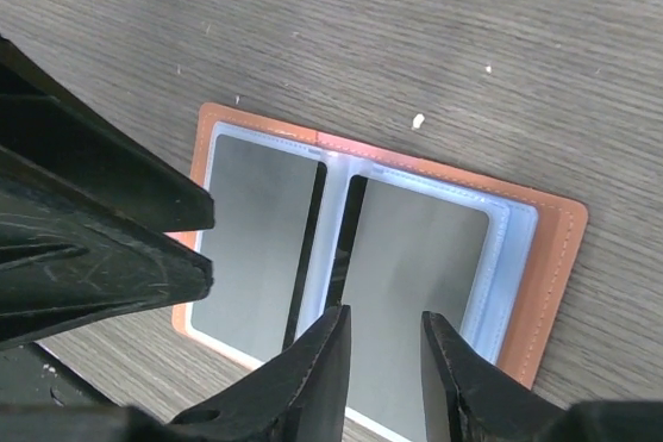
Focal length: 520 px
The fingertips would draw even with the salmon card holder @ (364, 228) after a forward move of 4.6cm.
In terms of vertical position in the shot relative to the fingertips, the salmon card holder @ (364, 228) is further up.
